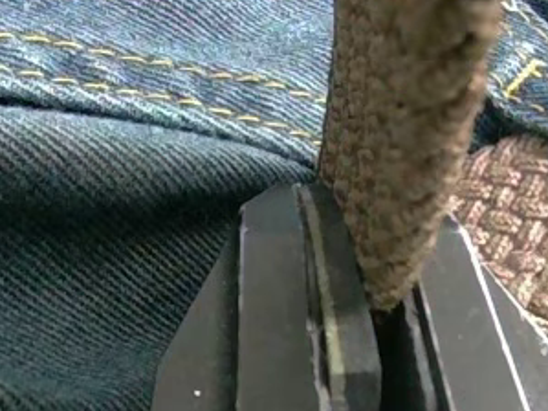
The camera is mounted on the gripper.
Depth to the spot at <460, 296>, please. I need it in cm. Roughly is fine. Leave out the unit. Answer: 7
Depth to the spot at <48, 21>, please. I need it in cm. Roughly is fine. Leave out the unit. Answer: 10
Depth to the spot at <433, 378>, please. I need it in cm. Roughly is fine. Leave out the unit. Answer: 6
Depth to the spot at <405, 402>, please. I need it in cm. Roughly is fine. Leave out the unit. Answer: 6
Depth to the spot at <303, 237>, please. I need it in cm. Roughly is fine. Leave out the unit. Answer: 8
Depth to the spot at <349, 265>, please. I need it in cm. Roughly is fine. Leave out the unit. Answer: 7
